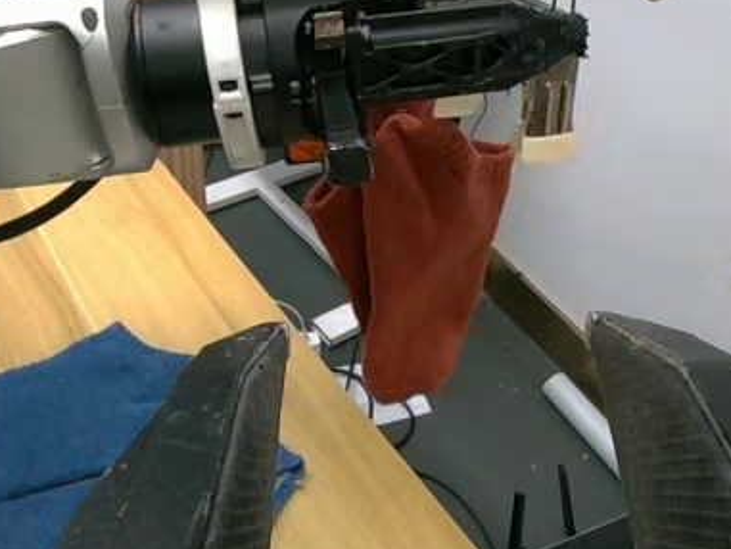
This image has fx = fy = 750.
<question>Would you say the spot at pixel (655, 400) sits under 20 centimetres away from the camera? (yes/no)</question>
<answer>Yes.</answer>
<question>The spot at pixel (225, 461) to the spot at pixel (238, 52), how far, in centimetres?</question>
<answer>17.8 centimetres.</answer>
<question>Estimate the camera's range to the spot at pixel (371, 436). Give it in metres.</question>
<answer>0.401 metres.</answer>
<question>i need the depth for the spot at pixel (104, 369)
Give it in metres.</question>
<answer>0.415 metres.</answer>
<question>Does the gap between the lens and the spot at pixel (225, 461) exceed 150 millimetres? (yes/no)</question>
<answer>No.</answer>
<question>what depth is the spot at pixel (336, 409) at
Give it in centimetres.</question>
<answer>41.3 centimetres.</answer>
